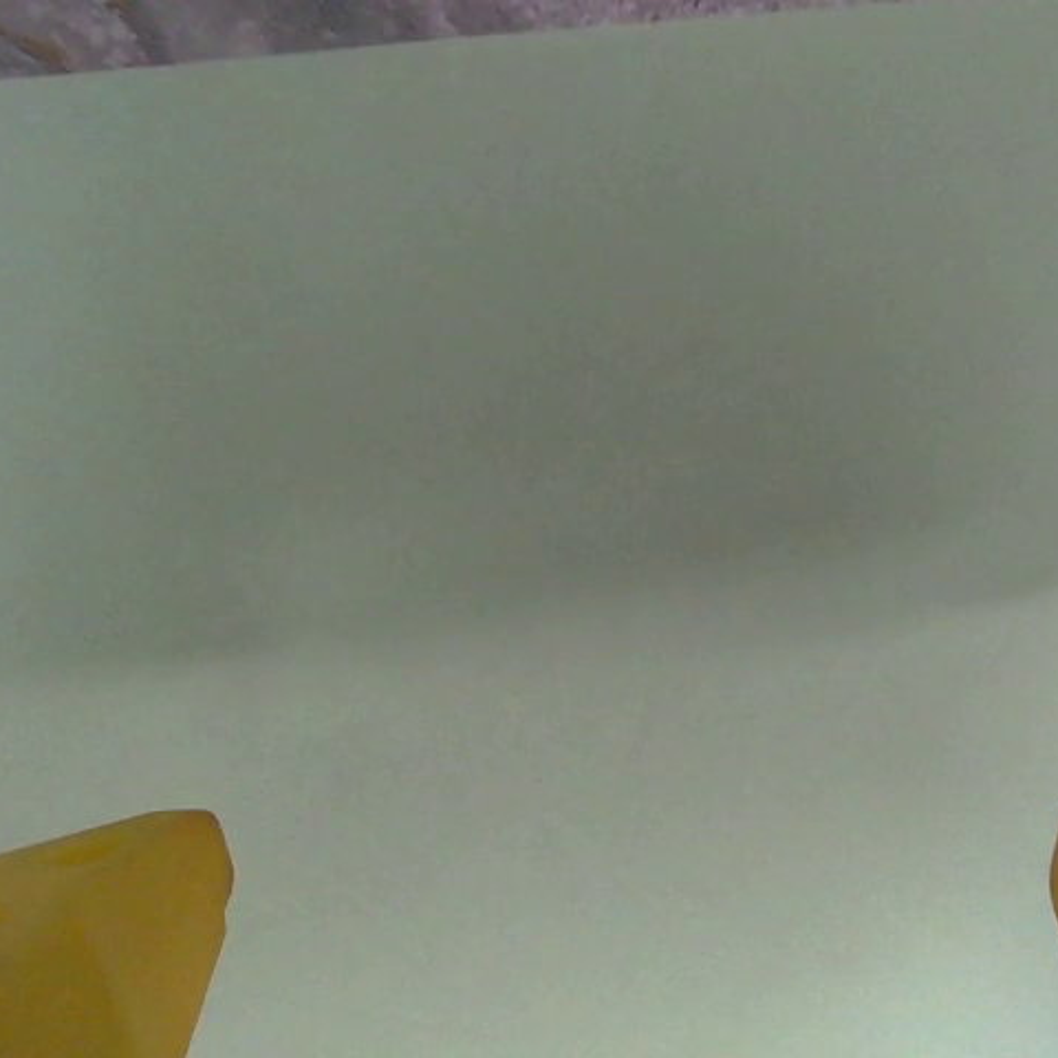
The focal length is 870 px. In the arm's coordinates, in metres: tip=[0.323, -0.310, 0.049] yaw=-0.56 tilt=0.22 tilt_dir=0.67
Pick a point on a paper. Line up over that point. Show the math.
Paper: at (629, 486)
Going straight down, the gripper lands at: (620, 728)
Error right in the picture ≈ 0.001 m
Error up in the picture ≈ 0.035 m
Picture right, in the arm's axes = (cos(yaw), sin(yaw)) = (cos(-0.56), sin(-0.56)) = (0.847, -0.531)
Picture up, in the arm's axes = (-sin(yaw), cos(yaw)) = (0.531, 0.847)
Move = error right * picture right + error up * picture up = 0.001 * (0.847, -0.531) + 0.035 * (0.531, 0.847) = (0.019, 0.029) m
Target = tip + move = (0.323, -0.310) + (0.019, 0.029) = (0.342, -0.281) m
Length of the move = sqrt(0.019^2 + 0.029^2) = 0.035 m
Lined up to begin with (within 0.02 m)? 0.035 >= 0.02, so no
